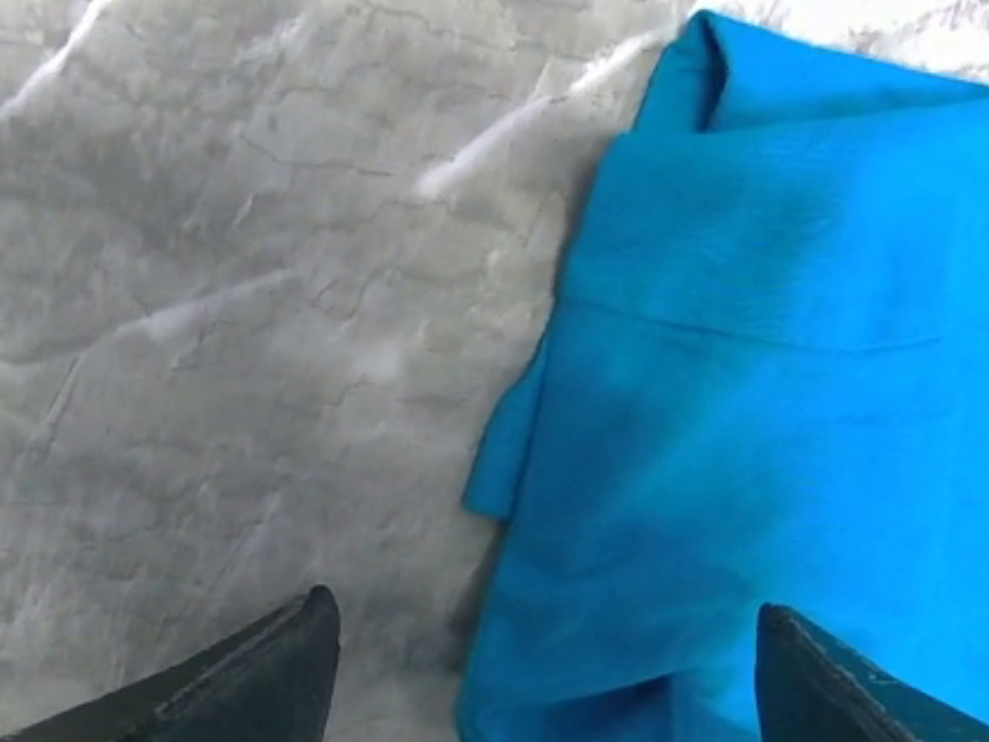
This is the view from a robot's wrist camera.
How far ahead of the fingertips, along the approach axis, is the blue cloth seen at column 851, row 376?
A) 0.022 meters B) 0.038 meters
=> B
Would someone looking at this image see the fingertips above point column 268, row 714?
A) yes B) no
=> A
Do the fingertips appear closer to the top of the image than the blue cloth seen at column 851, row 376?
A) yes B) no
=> B
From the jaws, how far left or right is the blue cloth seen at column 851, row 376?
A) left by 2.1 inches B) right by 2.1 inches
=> B
